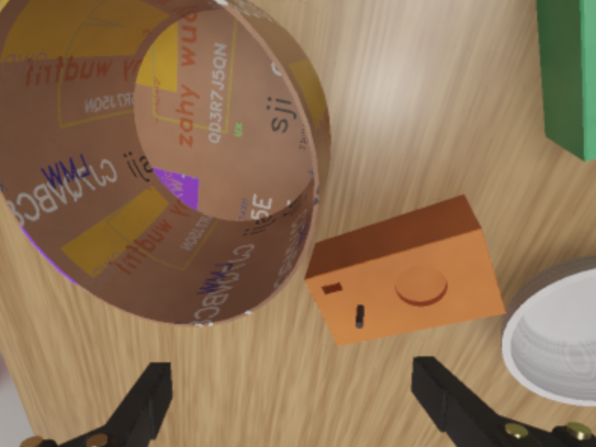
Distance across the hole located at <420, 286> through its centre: 2.7 cm
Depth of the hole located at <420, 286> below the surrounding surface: 0.5 cm
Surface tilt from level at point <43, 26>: 89 degrees
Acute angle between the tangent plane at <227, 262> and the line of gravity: 5 degrees
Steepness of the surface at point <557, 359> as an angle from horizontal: 59 degrees
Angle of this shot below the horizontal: 63 degrees
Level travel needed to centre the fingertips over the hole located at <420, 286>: 5.6 cm
